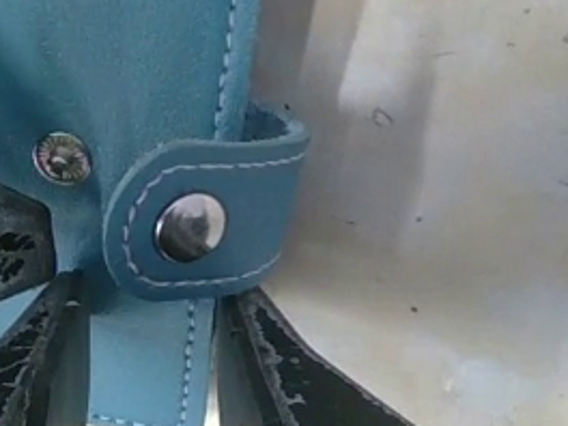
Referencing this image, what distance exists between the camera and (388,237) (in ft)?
0.468

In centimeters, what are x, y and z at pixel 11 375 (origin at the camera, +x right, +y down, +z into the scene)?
(-2.9, 1.7, 9.6)

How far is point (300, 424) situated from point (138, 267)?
38 millimetres

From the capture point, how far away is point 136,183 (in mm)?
113

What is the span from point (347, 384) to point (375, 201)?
4.7 centimetres

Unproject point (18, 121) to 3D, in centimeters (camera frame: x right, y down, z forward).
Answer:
(-3.8, -1.3, 12.8)

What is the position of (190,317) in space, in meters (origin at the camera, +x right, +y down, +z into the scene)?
(-0.014, 0.015, 0.140)

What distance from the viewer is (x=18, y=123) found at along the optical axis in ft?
0.422

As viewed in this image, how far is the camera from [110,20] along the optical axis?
0.397ft

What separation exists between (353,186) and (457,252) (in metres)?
0.018

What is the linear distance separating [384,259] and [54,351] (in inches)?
2.24

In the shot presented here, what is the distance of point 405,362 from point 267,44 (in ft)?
0.175

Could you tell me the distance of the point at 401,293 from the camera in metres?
0.145

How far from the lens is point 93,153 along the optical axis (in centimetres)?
13.0

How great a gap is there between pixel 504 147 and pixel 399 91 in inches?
0.65

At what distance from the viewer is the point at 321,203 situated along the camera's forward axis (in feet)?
0.478

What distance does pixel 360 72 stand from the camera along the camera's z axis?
13.6cm

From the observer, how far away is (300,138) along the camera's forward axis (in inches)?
4.87
